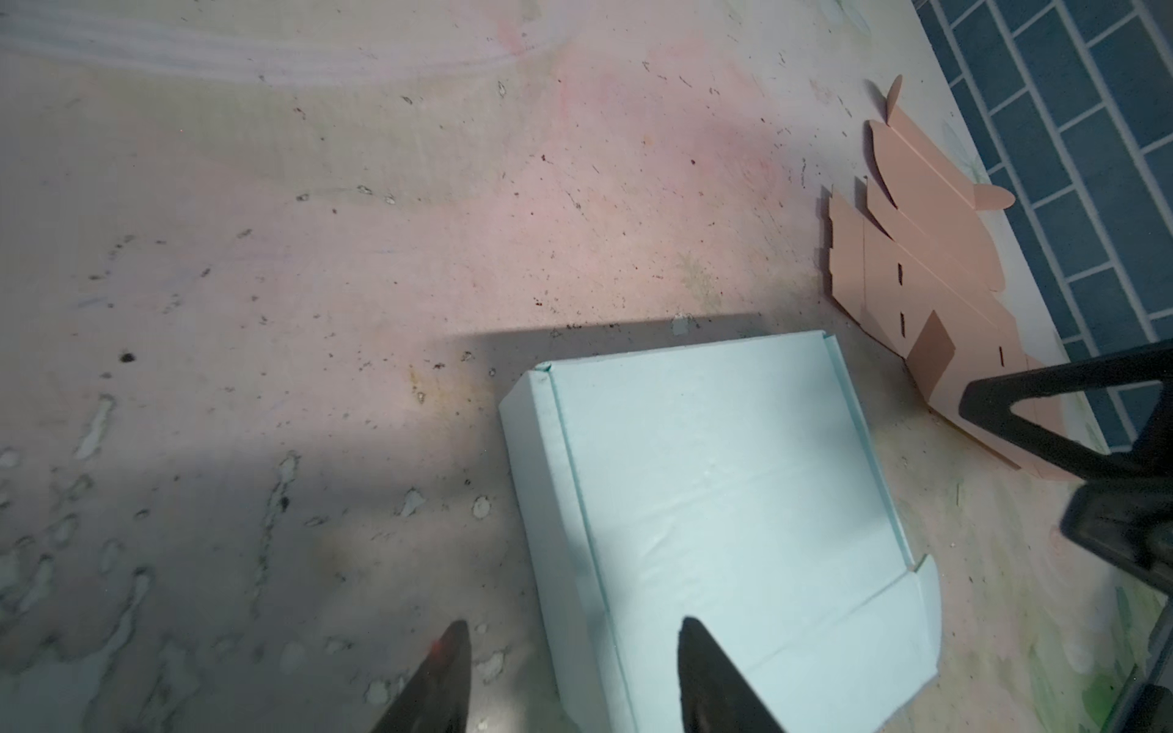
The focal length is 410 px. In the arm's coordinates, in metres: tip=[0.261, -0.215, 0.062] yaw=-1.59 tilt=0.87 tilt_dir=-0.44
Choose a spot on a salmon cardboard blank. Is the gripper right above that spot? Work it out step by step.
Salmon cardboard blank: pixel (918, 278)
Spot straight below the gripper: (496, 607)
Offset right in the image ~ 0.338 m
Offset up in the image ~ 0.210 m
Image right, in the arm's axes = (cos(yaw), sin(yaw)) = (cos(-1.59), sin(-1.59)) = (-0.019, -1.000)
Image up, in the arm's axes = (-sin(yaw), cos(yaw)) = (1.000, -0.019)
Move = offset right * image right + offset up * image up = 0.338 * (-0.019, -1.000) + 0.210 * (1.000, -0.019) = (0.204, -0.342) m
Target = tip + move = (0.261, -0.215) + (0.204, -0.342) = (0.465, -0.557) m
Length of the move = sqrt(0.204**2 + (-0.342)**2) = 0.398 m
Lined up (within 0.02 m)? 0.398 >= 0.02, so no
